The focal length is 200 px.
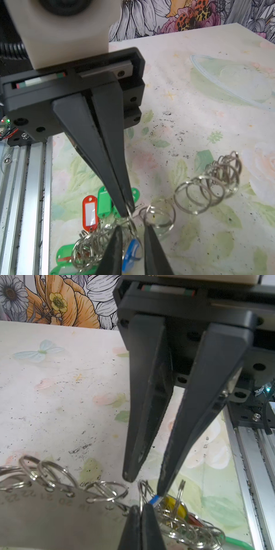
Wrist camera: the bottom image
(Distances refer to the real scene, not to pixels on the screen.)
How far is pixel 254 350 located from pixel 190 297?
0.043 m

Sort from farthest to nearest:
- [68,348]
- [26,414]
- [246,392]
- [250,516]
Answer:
1. [68,348]
2. [26,414]
3. [250,516]
4. [246,392]

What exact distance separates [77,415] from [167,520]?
25.8 cm

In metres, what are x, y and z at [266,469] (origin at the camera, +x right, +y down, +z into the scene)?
(0.174, 0.072, 0.268)

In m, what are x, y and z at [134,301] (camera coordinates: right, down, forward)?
(-0.001, -0.056, 0.105)

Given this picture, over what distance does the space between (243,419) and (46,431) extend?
312 mm

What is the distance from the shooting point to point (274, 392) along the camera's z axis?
0.378 m

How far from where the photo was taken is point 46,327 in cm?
60.9

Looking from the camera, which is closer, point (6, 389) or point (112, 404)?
point (112, 404)

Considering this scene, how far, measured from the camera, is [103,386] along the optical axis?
39.4cm

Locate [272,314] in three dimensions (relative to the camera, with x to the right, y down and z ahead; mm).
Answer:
(64, -44, 91)

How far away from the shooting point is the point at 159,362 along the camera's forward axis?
0.101m

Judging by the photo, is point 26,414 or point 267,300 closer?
point 267,300

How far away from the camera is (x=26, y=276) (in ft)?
2.052

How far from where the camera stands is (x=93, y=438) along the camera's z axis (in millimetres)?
301

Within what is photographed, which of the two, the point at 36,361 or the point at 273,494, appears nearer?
the point at 273,494

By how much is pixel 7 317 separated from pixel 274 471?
2.935 feet

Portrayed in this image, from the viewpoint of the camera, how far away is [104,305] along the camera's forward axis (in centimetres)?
63.9

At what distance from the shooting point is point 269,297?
0.294ft

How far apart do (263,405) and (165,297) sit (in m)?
0.308

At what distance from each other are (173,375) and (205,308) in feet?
0.161

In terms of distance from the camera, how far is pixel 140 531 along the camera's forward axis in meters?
0.077

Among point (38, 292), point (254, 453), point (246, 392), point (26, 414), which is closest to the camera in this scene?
point (246, 392)
